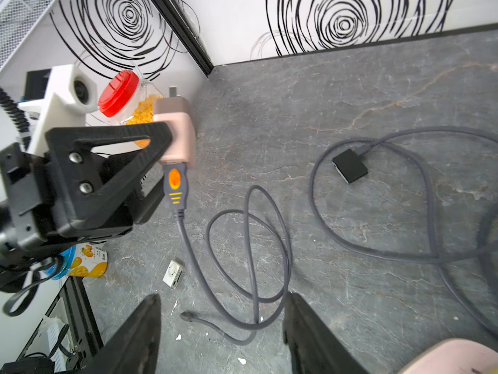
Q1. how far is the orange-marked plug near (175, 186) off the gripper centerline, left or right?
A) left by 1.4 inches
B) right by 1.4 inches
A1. A) left by 1.4 inches

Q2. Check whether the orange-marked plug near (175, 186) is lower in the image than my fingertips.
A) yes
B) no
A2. B) no

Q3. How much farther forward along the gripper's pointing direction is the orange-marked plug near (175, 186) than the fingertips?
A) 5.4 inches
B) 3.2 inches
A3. B) 3.2 inches

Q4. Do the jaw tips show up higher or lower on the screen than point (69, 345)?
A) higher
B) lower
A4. A) higher

